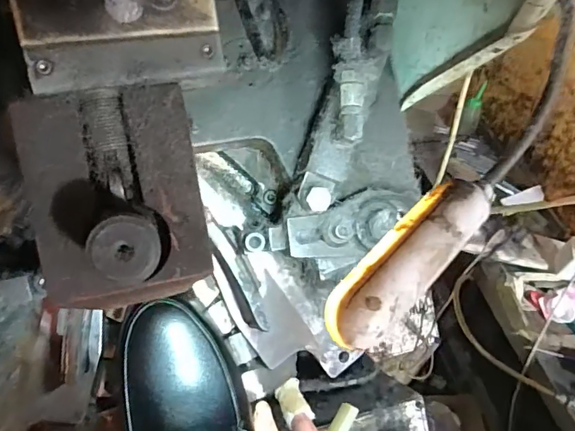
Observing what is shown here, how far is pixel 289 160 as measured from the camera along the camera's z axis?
38.4 cm

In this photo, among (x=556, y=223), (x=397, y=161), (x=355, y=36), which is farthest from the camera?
(x=556, y=223)

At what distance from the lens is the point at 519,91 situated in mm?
1048

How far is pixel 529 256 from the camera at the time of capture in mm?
907

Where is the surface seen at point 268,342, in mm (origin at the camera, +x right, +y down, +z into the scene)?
(-17, 119, 434)

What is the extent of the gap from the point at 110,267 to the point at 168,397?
0.937 feet

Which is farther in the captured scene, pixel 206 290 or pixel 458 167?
pixel 458 167

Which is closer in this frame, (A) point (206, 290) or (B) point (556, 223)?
(A) point (206, 290)

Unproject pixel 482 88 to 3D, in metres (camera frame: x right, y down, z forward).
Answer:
(0.481, -0.313, 1.143)

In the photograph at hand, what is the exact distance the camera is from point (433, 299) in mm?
1012

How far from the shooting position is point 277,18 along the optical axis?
1.271ft

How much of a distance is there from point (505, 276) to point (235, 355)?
61.9cm

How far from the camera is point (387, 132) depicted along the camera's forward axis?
409 millimetres

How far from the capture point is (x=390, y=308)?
155mm

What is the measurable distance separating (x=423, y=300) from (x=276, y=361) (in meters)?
0.670

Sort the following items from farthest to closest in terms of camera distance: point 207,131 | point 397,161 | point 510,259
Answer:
point 510,259 → point 397,161 → point 207,131

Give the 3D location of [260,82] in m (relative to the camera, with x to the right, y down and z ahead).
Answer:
(-0.022, -0.107, 0.374)

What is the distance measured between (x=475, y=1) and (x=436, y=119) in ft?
3.069

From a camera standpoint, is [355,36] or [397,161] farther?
[397,161]

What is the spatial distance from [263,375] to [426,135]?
90.7 cm

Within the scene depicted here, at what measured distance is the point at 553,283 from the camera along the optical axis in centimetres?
90.6

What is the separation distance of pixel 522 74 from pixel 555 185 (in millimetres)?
257

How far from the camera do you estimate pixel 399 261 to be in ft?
0.534
